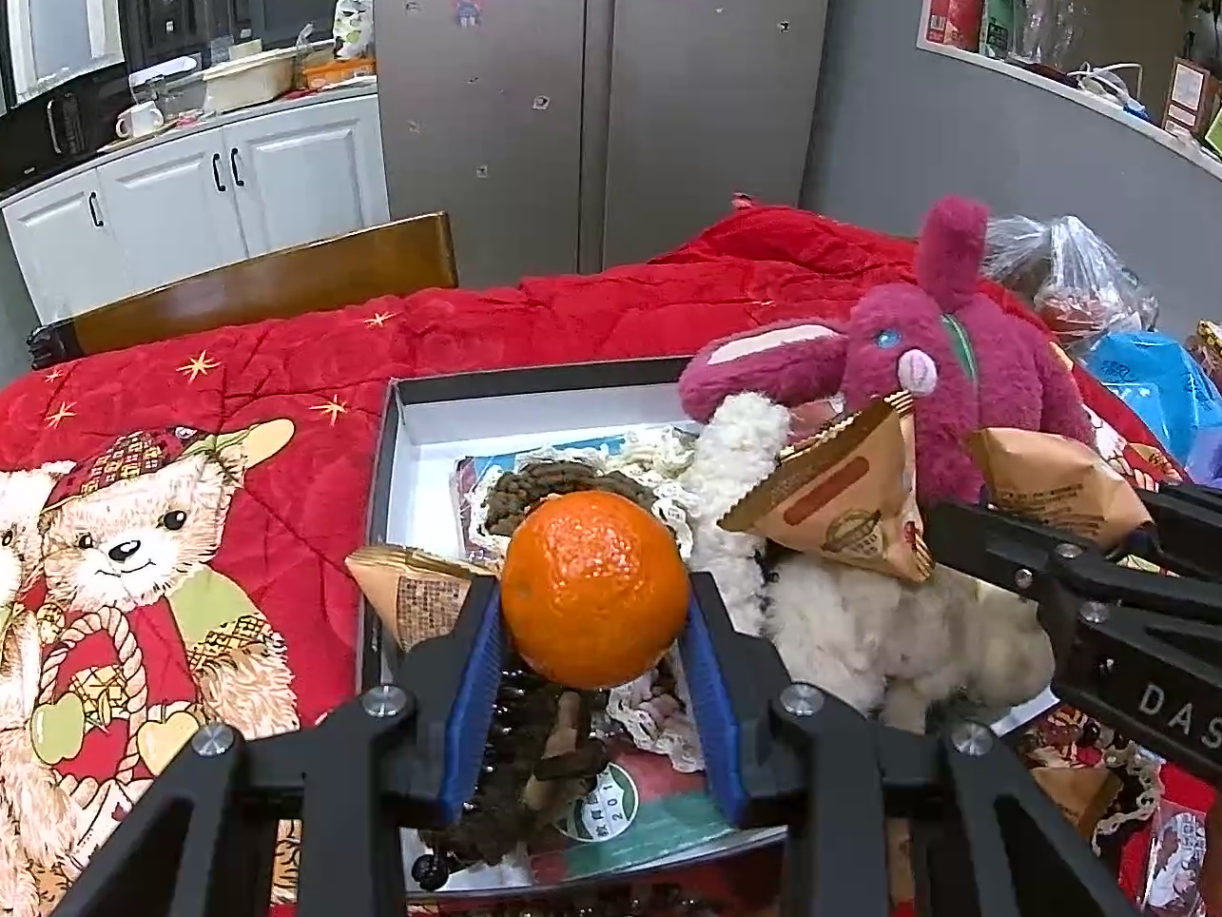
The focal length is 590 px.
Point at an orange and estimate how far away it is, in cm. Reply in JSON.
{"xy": [595, 580], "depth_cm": 10.1}
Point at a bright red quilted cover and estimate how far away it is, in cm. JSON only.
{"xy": [125, 563], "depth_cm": 21.1}
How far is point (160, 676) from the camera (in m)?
0.17
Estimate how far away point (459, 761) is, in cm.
6.9
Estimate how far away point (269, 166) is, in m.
1.24
